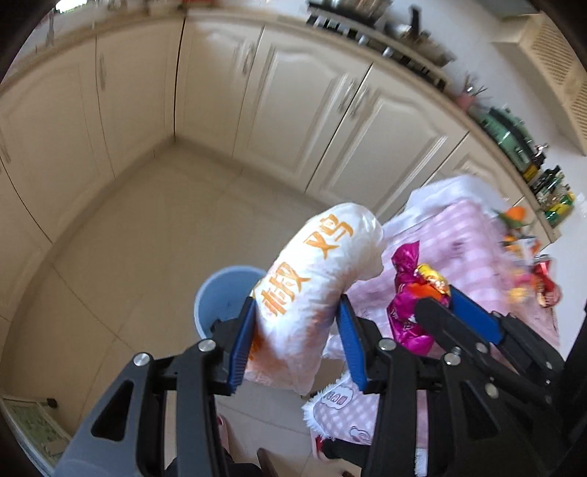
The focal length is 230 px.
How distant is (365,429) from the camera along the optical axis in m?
0.25

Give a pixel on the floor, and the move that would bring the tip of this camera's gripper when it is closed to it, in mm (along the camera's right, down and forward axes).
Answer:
[154, 234], offset (-584, -81, 672)

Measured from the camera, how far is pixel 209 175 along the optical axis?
1.06 m

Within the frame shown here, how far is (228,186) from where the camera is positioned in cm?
105.6

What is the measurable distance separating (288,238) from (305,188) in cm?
25.5

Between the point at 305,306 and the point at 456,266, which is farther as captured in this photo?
the point at 456,266

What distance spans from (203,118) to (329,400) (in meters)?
1.21

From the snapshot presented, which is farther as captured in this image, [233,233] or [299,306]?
[233,233]

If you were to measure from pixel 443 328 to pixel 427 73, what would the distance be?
1.11 metres

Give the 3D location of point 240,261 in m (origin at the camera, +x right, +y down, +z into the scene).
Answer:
(-0.220, 0.062, 0.877)

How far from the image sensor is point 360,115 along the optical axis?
2.278 ft

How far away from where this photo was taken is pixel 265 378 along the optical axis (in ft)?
0.39

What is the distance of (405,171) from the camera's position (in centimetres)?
78.9

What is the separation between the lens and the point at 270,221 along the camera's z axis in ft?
3.35

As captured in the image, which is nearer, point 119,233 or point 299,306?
point 299,306

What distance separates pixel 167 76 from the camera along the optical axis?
0.70 metres

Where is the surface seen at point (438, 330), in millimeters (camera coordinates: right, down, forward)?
(79, 47, 100)
